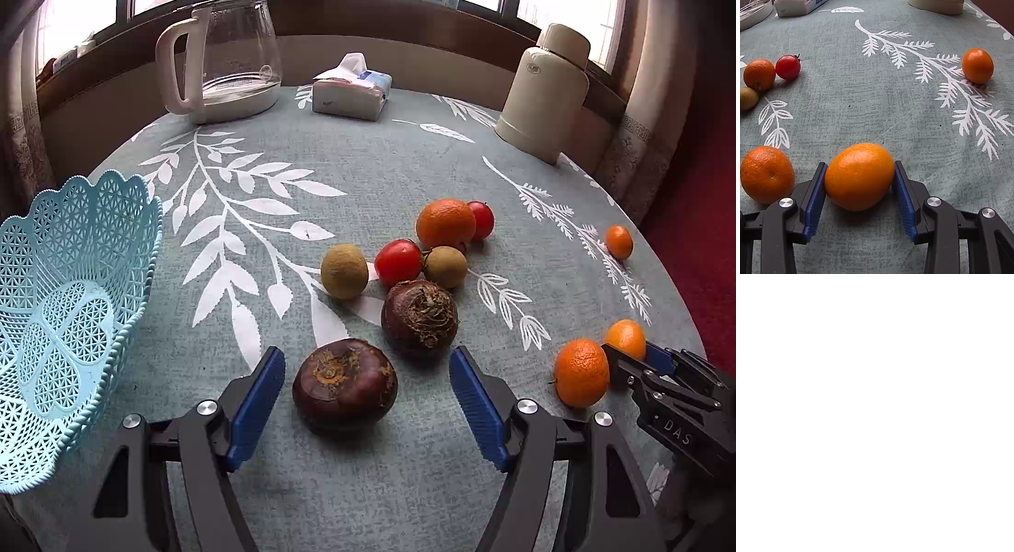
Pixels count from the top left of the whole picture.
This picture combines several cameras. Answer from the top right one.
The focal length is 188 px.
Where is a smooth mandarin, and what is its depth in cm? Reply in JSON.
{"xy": [859, 177], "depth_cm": 9.5}
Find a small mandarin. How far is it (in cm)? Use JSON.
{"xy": [977, 66], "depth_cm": 15.8}
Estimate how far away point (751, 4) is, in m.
0.37
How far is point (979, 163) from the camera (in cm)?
11.9
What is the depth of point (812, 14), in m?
0.34
